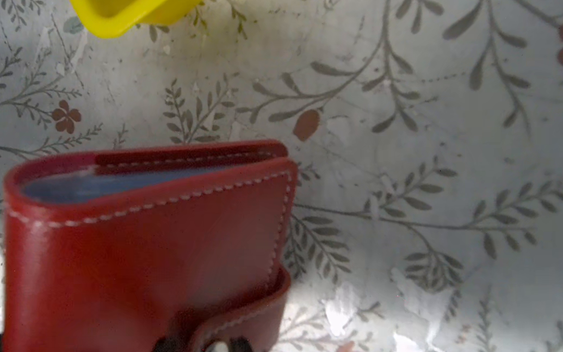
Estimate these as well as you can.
Prompt: Is the gap between the camera and point [533, 79] smaller than 20 centimetres? True or false?
Response: True.

Prompt: Estimate the real-world distance between point [533, 79] and point [162, 239]. (Unit: cm)
Response: 11.4 centimetres.

Prompt: What's the straight distance from point [241, 195] over to point [243, 294]? (Unit: cm)
Response: 3.3 centimetres.

Prompt: Which is nearer to the camera, would you say: point [160, 107] or point [162, 239]?
Response: Point [162, 239].

Prompt: Looking at this photo, what's the depth of point [16, 68]? (Unit: cm)
Response: 14.2 centimetres.

